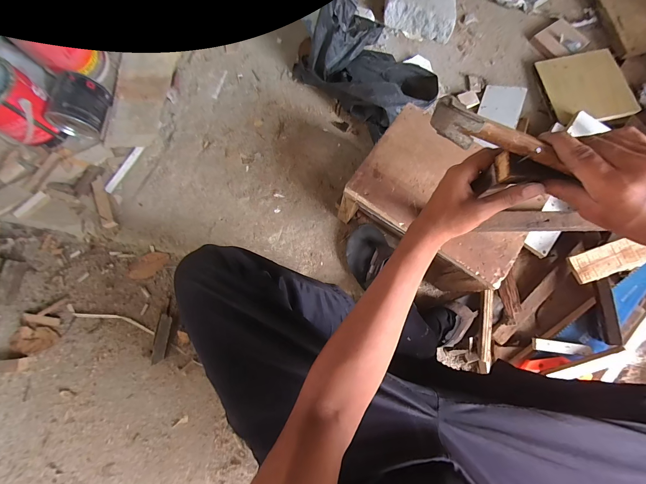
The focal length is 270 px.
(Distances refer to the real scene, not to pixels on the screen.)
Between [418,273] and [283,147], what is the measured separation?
569 mm

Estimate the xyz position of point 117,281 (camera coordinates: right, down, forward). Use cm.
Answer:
(-54.4, 10.5, 71.9)

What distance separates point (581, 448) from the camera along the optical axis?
1.194 ft

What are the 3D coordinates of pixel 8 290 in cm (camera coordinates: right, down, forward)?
(-81.0, 12.5, 70.0)

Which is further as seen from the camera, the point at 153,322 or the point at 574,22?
the point at 574,22

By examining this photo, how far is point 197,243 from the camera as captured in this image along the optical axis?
70.4 cm

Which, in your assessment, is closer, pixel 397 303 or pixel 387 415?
pixel 397 303

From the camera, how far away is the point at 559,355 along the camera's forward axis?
60.9 centimetres

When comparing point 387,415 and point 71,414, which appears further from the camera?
point 71,414

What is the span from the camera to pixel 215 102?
778mm

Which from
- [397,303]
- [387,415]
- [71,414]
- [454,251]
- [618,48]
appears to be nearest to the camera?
[397,303]

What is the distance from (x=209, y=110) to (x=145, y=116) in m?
0.173

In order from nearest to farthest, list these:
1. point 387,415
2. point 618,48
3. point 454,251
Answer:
point 387,415 → point 454,251 → point 618,48

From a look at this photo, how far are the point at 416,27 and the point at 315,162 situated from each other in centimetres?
53.3

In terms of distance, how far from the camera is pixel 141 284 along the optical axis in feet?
2.300

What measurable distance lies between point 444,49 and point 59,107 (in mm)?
1044

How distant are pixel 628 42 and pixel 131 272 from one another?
1549 millimetres

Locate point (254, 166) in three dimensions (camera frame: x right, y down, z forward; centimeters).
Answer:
(-18.6, -20.6, 74.5)

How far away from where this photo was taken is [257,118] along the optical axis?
0.773 meters

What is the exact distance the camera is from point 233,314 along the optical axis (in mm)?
388

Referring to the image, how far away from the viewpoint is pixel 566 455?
0.362m

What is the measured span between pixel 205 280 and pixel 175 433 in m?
0.489

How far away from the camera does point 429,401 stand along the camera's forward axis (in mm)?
373
